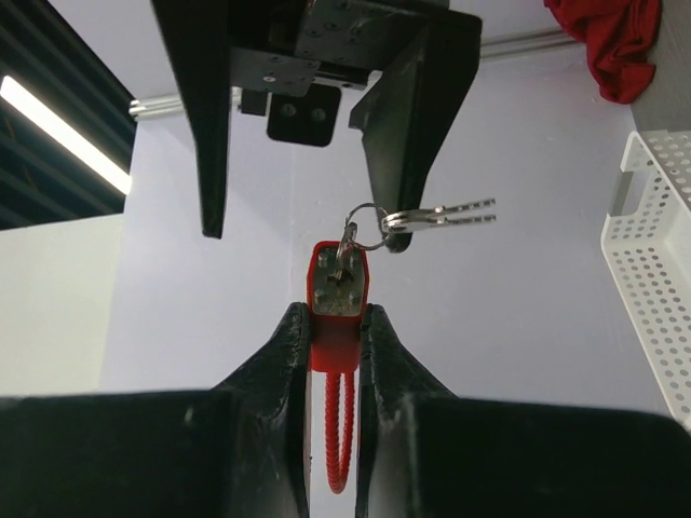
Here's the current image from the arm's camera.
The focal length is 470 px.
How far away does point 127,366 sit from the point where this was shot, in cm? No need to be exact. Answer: About 80cm.
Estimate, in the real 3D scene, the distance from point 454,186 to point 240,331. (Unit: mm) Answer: approx 438mm
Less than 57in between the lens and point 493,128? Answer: Yep
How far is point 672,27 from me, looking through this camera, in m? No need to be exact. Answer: About 0.61m from the camera.
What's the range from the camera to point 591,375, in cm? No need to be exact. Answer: The camera is 65cm from point 591,375.
